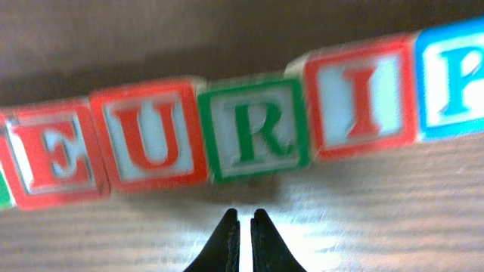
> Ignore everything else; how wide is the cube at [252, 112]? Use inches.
It measures about 1.1 inches.
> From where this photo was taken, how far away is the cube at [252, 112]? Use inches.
I'd say 2.7 inches.
